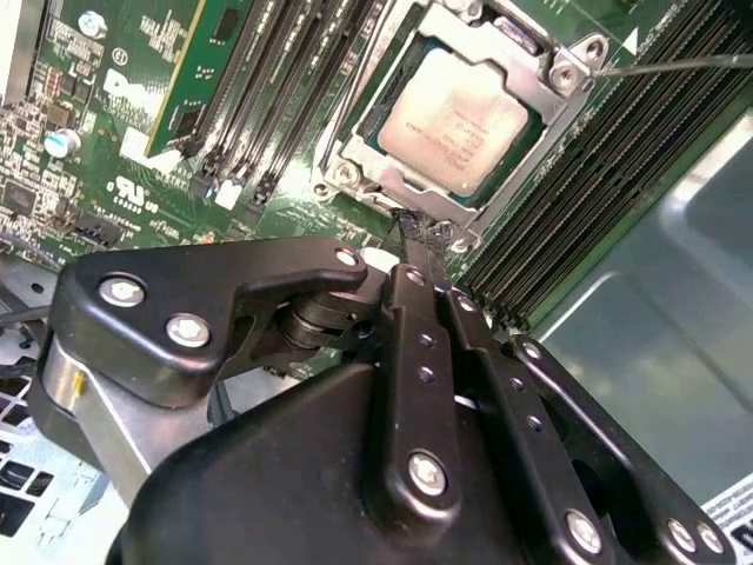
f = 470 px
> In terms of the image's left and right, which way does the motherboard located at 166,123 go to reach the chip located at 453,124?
right
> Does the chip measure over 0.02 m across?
Yes.
